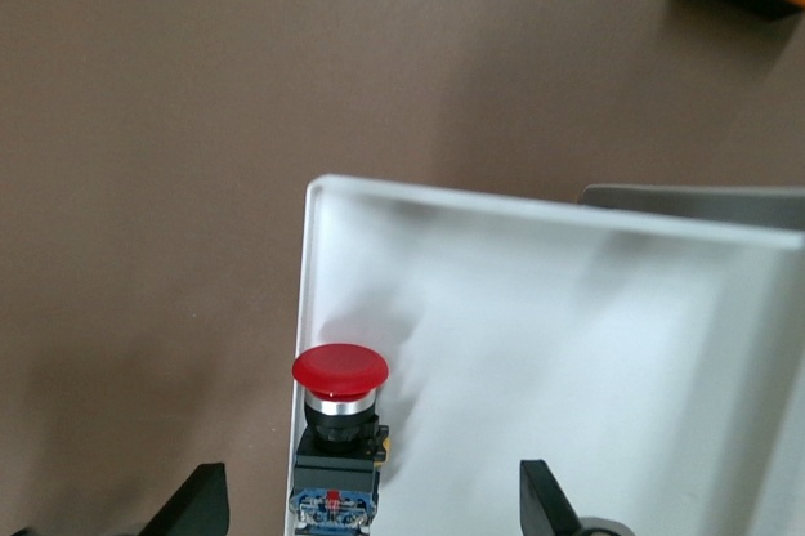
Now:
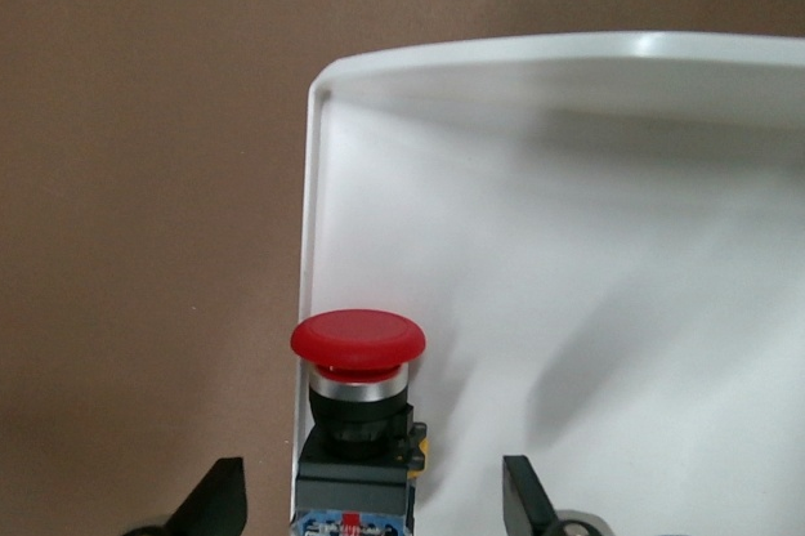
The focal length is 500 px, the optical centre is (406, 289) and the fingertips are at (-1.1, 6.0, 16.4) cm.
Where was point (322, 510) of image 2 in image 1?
[312, 489]
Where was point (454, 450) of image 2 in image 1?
[408, 445]
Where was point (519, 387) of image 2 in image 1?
[457, 400]
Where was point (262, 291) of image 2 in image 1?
[254, 303]
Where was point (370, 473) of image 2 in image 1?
[347, 463]
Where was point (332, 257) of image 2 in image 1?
[323, 305]
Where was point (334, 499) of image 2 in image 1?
[321, 481]
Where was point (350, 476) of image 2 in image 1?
[333, 465]
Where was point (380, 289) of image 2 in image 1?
[357, 329]
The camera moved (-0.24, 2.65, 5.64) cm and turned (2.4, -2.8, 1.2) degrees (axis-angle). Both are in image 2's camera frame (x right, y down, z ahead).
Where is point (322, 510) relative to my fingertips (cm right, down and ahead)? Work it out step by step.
Match in image 1: (312, 489)
Lens distortion: small
Without the rotation = (312, 489) rotated by (-2.4, 2.8, -1.2) degrees = (340, 514)
Disparity in x = 340 - 322 = 18 px
Pixels from centre = 340 - 406 = -66 px
Depth = (focal length · move right - pixels from centre · move ahead) / disparity = (500 · (-0.24) - (-66) · 5.64) / 18 = (-120 - (-372.24)) / 18 = 252.24 / 18 = 14.0 cm
Right of the camera = (x - centre x) · depth / focal length = (322 - 406) · 14.0 / 500 = -2.4 cm
Down from the camera = (y - centre y) · depth / focal length = (510 - 289) · 14.0 / 500 = 6.2 cm
From the fingertips = (right, down, depth) - fingertips = (-2.4, 6.2, 14.0) - (-1.1, 6.0, 16.4) = (-1.3, 0.2, -2.4) cm
Would closing now pinch that exact spot? yes
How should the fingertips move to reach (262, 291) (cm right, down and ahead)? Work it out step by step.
Match in image 1: (254, 303)
Lens distortion: small
Without the rotation = (254, 303) rotated by (-2.4, 2.8, -1.2) degrees = (281, 327)
Disparity in y = 327 - 291 = 36 px
Pixels from centre = 327 - 289 = 38 px
Depth = (focal length · move down - pixels from centre · move ahead) / disparity = (500 · 2.65 - 38 · 5.64) / 36 = (1325 - 214.32) / 36 = 1110.68 / 36 = 30.9 cm
Right of the camera = (x - centre x) · depth / focal length = (262 - 406) · 30.9 / 500 = -8.9 cm
Down from the camera = (y - centre y) · depth / focal length = (291 - 289) · 30.9 / 500 = 0.1 cm
From the fingertips = (right, down, depth) - fingertips = (-8.9, 0.1, 30.9) - (-1.1, 6.0, 16.4) = (-7.8, -5.9, 14.5) cm
Would closing now pinch that exact spot? no
